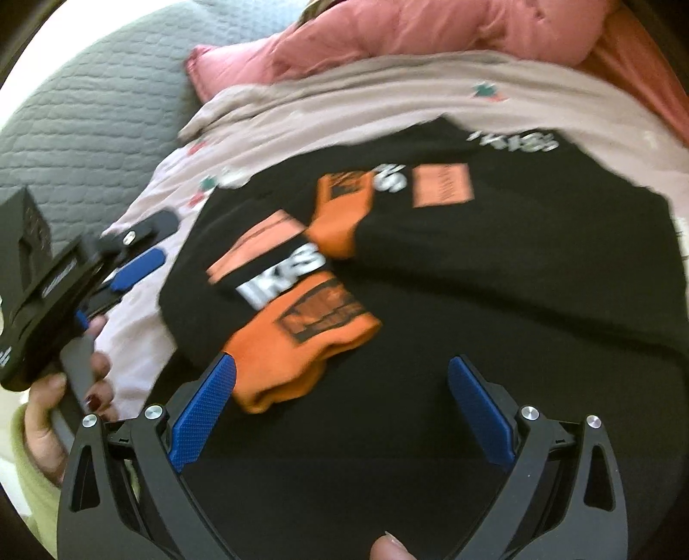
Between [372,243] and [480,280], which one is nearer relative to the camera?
[480,280]

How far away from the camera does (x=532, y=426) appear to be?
56 mm

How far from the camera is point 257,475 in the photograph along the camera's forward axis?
4.30 inches

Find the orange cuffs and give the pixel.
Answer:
(301, 344)

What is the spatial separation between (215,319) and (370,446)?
0.122 meters

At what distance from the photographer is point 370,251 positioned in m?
0.163

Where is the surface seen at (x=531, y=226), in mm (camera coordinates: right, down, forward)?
(129, -39, 143)

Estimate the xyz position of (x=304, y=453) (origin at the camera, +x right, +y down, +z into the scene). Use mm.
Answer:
(-19, 87, 113)

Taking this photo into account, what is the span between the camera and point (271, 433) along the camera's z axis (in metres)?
0.123

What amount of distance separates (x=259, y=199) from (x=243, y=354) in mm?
168

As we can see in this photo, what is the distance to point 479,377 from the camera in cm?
8.7

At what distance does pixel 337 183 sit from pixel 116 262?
0.592ft

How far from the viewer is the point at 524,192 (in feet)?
0.521

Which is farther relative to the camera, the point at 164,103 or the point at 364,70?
the point at 164,103

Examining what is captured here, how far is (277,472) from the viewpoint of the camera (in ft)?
0.358

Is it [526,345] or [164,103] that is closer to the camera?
[526,345]

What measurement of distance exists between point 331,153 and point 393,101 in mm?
137

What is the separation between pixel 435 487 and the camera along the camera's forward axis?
0.289 feet
